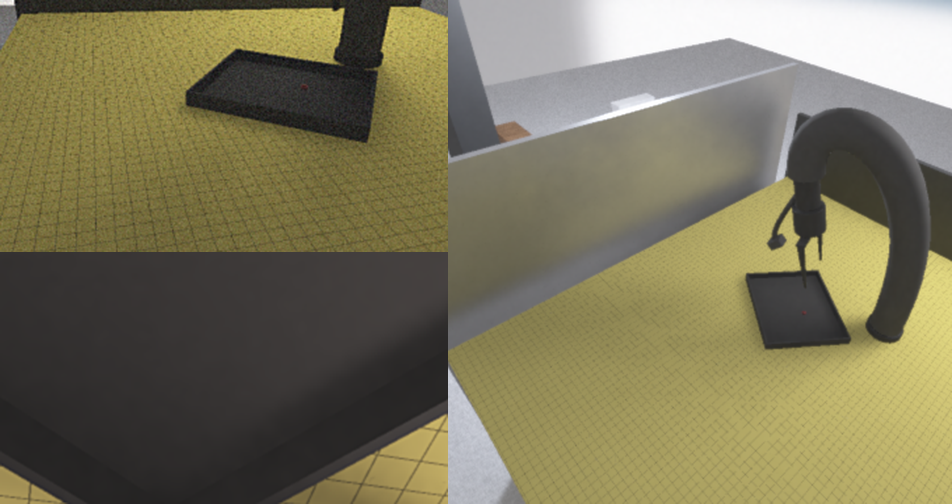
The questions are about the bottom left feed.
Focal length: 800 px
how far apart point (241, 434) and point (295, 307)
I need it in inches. Around 2.1 inches, point to point.
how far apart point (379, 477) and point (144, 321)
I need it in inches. Around 4.2 inches, point to point.
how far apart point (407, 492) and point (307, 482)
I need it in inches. Around 2.2 inches, point to point.
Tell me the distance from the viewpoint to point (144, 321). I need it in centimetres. Approximately 23.0 centimetres.
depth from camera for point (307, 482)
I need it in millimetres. It's roughly 249 millimetres from the lens.
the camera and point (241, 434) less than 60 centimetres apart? yes
